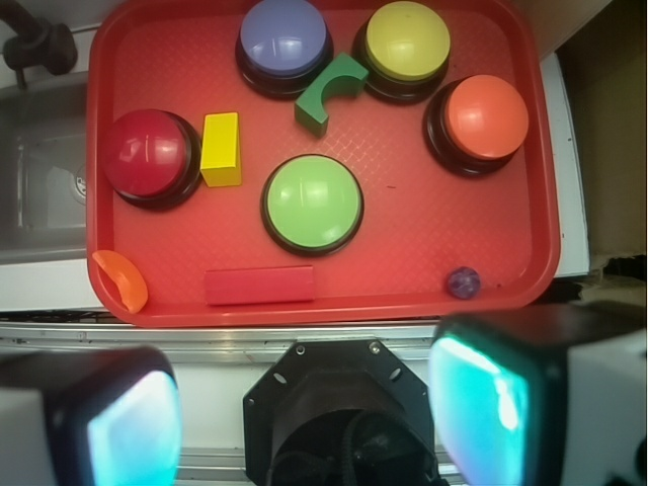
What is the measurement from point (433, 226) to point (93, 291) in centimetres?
31.2

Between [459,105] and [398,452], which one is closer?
[398,452]

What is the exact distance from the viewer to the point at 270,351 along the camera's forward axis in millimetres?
286

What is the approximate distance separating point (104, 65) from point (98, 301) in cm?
21.7

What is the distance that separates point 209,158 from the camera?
28.0cm

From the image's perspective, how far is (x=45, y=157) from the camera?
302 mm

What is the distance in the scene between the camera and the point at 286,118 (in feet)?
0.981

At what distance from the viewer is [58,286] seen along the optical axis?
0.295 meters

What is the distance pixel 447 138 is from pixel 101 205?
0.302 metres

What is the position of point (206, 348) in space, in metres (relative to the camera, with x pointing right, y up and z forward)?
(-0.088, -0.087, 0.287)

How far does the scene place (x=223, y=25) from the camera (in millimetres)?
302

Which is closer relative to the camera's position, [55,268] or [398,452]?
[398,452]

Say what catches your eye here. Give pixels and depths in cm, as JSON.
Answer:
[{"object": "purple button", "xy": [285, 38], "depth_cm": 26.5}]

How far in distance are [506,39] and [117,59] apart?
0.374 meters

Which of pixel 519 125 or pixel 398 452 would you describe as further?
pixel 519 125

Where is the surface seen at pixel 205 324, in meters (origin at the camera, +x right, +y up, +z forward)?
(-0.087, -0.065, 0.280)

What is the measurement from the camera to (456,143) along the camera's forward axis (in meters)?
0.270

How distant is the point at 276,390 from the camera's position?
27.2 centimetres
